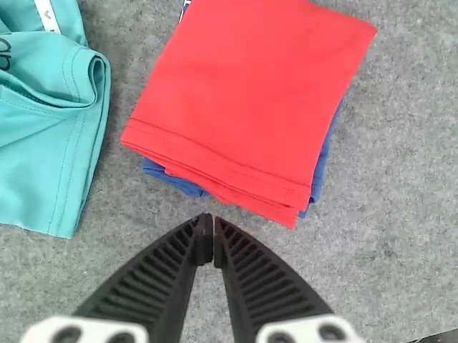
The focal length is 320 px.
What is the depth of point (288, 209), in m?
0.23
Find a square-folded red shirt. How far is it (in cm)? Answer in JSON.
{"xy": [252, 75], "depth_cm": 23.2}
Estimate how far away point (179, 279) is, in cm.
9.7
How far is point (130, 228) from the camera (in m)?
0.27
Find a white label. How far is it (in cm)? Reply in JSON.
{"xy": [48, 23], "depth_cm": 23.8}
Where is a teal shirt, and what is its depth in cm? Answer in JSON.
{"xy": [56, 80], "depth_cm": 23.6}
